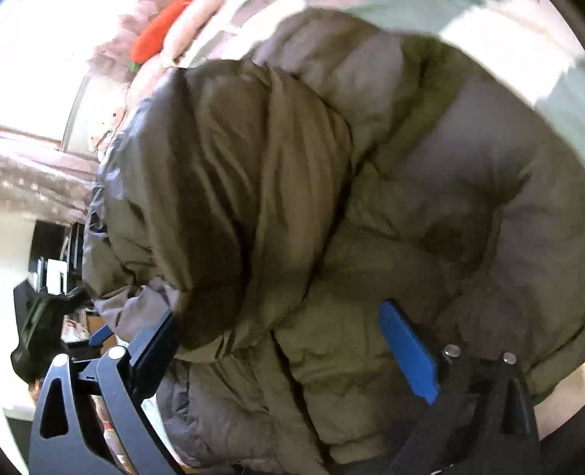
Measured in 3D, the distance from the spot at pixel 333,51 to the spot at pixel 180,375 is 430 millimetres.
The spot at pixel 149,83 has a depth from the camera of 760 millimetres.
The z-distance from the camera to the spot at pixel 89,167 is 1140 millimetres.
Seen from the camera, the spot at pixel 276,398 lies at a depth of 167 millimetres.
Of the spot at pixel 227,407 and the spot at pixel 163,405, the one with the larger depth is the spot at pixel 163,405.
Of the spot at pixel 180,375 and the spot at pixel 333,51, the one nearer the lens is the spot at pixel 333,51.
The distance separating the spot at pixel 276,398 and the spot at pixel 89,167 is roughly 1819 millimetres.
